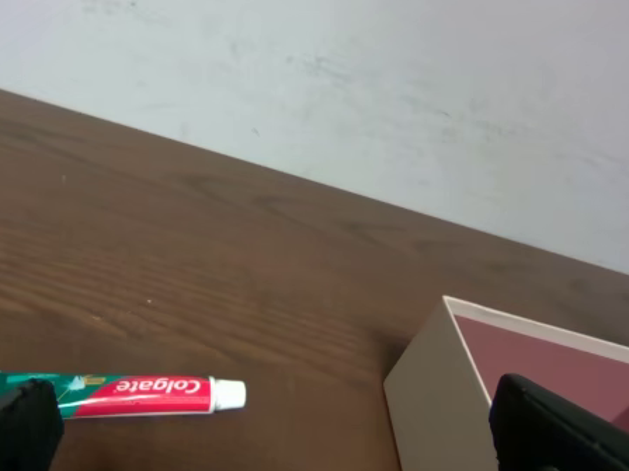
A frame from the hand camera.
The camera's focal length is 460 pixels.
how much deeper in the frame is the plain pale wall @ column 402, row 83 than the spot at pixel column 90, row 198
Give it in inches. Just the number.
Answer: 6.5
How far back from the lens is the spot at pixel column 514, row 171? Give it in inches. Just the number.
Answer: 25.8
What's the distance between the spot at pixel column 539, row 286 and the plain pale wall @ column 402, row 83? Give it in inches. Just the number.
Answer: 12.3
Give the 3D distance separating the spot at pixel column 423, row 121 and the spot at pixel column 514, row 171. Give it in inches. Just the number.
Answer: 6.1
How far away does the spot at pixel column 409, row 216 sit from the point where this was shot? Give it in inches. Just the number.
Answer: 25.7
What's farther from the viewpoint: the spot at pixel column 593, row 247 or the spot at pixel column 423, row 121?
Answer: spot at pixel column 593, row 247
